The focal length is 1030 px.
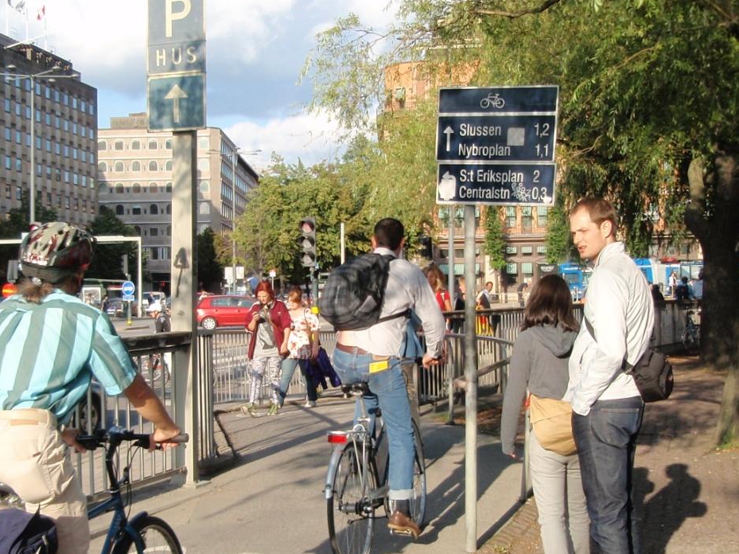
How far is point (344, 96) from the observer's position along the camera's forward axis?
16567mm

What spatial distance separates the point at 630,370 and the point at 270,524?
11.0 ft

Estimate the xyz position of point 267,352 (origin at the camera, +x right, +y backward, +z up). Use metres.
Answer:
(-1.55, -15.55, -1.14)

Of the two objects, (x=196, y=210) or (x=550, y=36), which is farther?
(x=550, y=36)

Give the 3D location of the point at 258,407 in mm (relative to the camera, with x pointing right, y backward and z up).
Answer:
(-1611, -14908, -1894)

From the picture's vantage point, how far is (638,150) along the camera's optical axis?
14.4 metres

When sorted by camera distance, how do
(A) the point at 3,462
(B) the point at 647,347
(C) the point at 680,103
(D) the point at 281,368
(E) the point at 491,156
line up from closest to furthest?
1. (A) the point at 3,462
2. (B) the point at 647,347
3. (E) the point at 491,156
4. (C) the point at 680,103
5. (D) the point at 281,368

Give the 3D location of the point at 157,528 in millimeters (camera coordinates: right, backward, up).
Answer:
(-862, -4134, -1025)

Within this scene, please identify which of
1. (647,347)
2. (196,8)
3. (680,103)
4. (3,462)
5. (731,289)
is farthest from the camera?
(731,289)

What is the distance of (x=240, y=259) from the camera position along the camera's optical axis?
244 ft

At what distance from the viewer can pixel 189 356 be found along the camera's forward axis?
27.2 feet

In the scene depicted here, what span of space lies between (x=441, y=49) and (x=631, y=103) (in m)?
2.60

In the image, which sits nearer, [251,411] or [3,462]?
[3,462]

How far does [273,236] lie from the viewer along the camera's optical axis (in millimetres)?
62259

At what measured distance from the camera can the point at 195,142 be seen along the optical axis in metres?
8.43

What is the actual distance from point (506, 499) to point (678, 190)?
15.8 meters

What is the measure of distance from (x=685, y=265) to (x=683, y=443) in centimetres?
5432

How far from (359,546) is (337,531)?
0.41 metres

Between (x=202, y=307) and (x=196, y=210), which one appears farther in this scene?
(x=202, y=307)

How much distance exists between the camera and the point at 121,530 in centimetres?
384

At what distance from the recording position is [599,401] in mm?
4746

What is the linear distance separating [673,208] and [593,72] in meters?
8.96

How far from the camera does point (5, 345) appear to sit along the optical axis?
326cm
